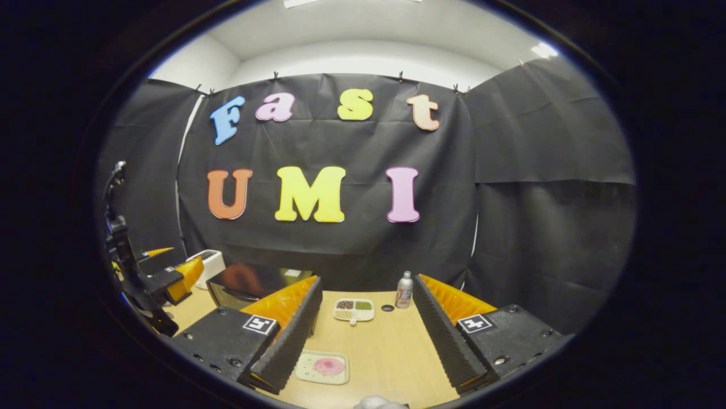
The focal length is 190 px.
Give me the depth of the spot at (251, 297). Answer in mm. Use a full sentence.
The spot at (251, 297) appears at a camera distance of 381 millimeters.

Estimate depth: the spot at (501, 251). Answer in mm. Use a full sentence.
The distance between the lens and the spot at (501, 251) is 670 millimeters.

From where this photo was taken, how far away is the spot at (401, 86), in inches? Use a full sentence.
Along the camera's viewing axis, the spot at (401, 86) is 37.7 inches out.

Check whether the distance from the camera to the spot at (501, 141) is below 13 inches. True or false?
false

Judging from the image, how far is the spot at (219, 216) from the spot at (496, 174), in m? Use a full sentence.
The actual distance between the spot at (219, 216) and the spot at (496, 174) is close to 1.519 meters.

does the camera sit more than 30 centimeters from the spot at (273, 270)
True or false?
true

